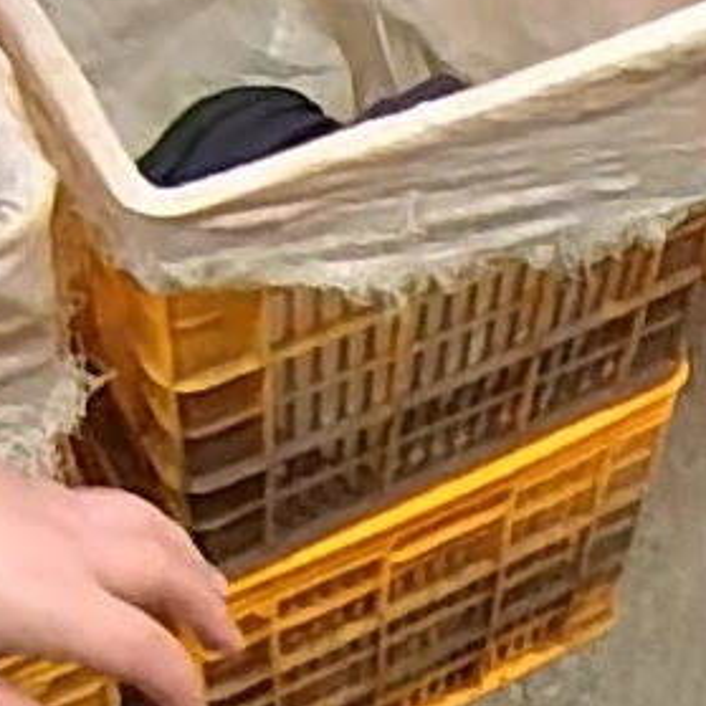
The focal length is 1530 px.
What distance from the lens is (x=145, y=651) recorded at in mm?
481

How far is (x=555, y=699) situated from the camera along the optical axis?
5.060 ft

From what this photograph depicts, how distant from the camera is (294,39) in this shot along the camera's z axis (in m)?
1.41

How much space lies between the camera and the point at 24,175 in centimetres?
83.7

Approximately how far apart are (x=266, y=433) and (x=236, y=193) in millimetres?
270

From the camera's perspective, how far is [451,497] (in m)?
1.24

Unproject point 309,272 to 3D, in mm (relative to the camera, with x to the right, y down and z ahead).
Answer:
(-25, -49, 918)

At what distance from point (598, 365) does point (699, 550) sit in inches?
20.45

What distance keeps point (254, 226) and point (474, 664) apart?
758 mm

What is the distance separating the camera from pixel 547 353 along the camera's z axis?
3.810 feet

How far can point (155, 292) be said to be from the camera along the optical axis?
89.0cm

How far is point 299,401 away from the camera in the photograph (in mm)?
1055

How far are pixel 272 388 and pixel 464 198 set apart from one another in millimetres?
187

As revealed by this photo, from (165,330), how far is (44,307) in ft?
0.30

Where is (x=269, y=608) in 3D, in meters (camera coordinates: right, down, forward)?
(-0.064, 0.198, 1.224)

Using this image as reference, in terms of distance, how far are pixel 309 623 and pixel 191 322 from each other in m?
0.42

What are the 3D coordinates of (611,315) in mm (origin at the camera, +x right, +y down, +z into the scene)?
(199, -29, 1174)

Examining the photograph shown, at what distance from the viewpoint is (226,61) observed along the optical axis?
139.9cm
